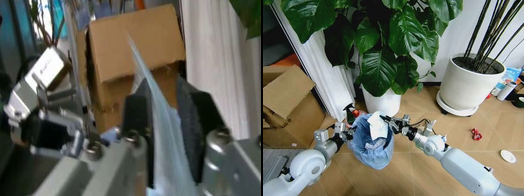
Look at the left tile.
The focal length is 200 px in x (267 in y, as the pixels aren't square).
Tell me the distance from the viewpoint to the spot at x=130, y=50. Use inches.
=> The camera is 26.9 in from the spot at x=130, y=50.
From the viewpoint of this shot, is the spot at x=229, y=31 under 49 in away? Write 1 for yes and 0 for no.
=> 1
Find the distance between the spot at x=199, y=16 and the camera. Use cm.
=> The depth is 59.1 cm.
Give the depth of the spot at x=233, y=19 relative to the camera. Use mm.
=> Around 524 mm.
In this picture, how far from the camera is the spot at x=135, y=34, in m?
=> That's 0.700 m.
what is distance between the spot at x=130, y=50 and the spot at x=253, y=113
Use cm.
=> Just about 43.7 cm.
